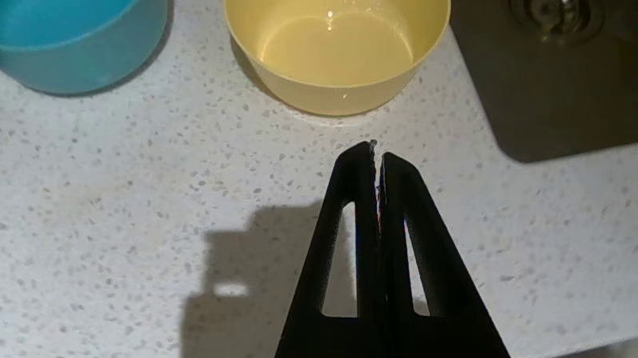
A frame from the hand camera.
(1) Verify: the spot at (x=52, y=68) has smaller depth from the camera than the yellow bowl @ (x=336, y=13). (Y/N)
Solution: Y
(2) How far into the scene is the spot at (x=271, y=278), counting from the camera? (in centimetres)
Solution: 25.7
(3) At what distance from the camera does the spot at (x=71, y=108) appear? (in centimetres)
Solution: 29.5
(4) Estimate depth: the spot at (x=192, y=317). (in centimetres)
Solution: 24.7
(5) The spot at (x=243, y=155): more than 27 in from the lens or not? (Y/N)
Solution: N
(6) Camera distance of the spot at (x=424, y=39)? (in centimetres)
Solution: 29.3
